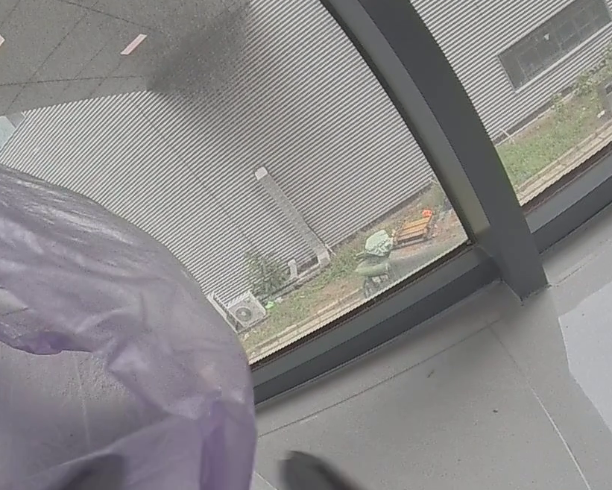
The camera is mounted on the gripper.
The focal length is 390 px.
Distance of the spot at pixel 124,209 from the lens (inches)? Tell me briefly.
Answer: Looks like 29.3 inches.
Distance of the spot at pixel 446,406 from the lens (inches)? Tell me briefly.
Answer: Looks like 24.5 inches.
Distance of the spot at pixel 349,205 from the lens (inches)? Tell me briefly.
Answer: Looks like 30.5 inches.
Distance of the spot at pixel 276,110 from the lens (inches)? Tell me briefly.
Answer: Looks like 27.2 inches.
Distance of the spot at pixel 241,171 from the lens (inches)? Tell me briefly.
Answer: Looks like 28.9 inches.
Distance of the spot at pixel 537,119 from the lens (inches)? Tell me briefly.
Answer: Looks like 28.3 inches.
